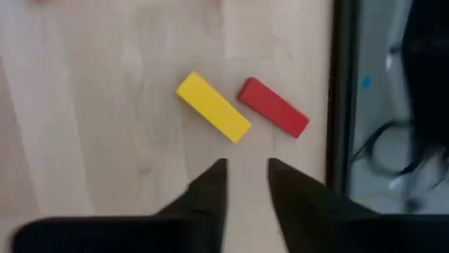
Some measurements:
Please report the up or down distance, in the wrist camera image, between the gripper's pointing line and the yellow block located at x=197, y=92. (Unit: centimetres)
1.4 up

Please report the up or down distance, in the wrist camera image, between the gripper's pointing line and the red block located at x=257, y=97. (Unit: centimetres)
0.6 up

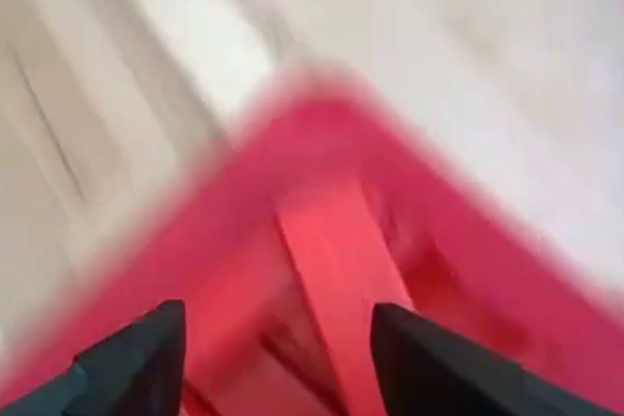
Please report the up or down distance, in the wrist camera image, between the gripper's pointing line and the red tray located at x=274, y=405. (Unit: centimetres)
7.2 down

